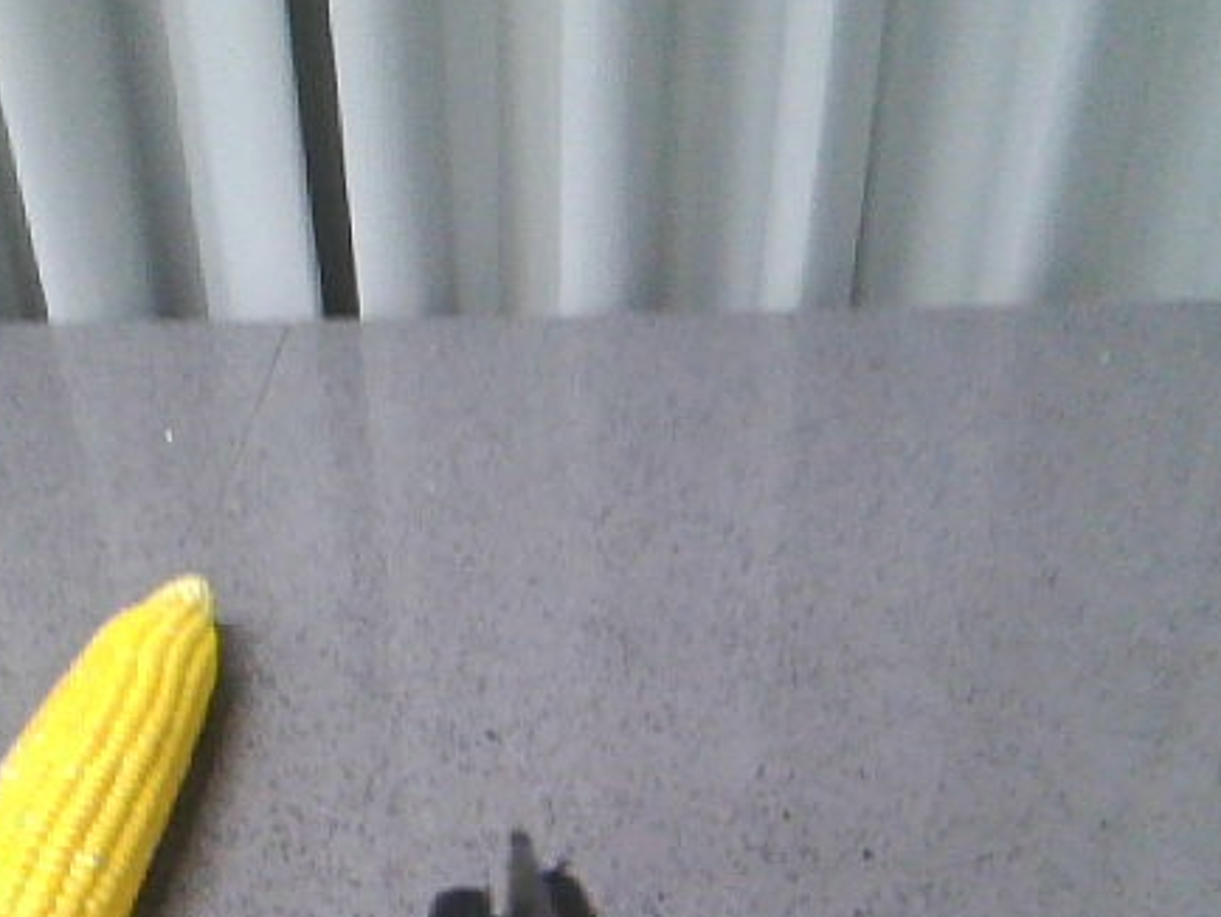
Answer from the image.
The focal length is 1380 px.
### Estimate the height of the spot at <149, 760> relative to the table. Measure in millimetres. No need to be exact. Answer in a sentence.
It's 35 mm up.

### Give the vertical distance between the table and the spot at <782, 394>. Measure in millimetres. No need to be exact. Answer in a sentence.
It's 0 mm up.

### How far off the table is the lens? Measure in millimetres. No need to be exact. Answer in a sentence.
It's 299 mm up.

